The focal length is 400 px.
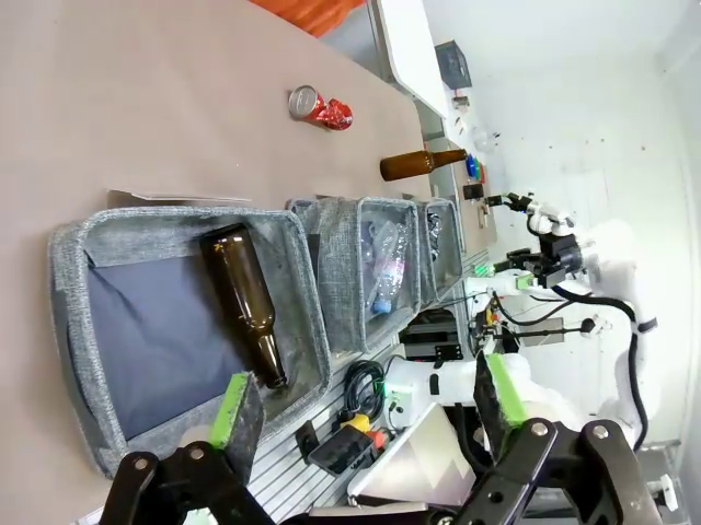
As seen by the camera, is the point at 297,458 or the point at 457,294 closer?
the point at 297,458

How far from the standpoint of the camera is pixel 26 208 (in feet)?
0.80

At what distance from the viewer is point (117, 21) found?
0.31 meters

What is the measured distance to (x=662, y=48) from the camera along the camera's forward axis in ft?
7.10

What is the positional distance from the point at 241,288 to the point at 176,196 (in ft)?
0.40

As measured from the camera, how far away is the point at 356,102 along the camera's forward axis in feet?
2.63

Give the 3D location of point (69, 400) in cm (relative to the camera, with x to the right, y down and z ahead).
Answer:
(-23.7, 11.2, 26.2)

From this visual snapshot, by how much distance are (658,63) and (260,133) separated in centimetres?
357.0

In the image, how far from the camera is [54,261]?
0.822ft

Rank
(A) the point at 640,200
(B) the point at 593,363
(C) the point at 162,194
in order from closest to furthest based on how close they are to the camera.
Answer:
(C) the point at 162,194
(A) the point at 640,200
(B) the point at 593,363

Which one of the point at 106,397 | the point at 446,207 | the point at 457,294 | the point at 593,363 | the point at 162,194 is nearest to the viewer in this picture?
the point at 106,397

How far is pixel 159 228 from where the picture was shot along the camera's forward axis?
14.07 inches

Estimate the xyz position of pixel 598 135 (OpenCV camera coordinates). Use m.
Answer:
(2.100, -1.135, 2.788)

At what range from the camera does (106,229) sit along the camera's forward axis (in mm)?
300

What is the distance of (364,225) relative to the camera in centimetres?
71.4

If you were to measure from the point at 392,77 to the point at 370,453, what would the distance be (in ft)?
3.43

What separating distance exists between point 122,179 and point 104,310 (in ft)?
0.41

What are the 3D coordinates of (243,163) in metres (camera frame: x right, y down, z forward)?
(-0.140, -0.136, 0.490)

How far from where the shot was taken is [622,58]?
2.46m

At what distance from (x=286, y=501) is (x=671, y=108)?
12.216 feet

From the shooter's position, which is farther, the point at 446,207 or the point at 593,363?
the point at 593,363

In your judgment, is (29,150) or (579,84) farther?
(579,84)

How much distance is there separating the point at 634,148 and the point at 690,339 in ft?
6.04
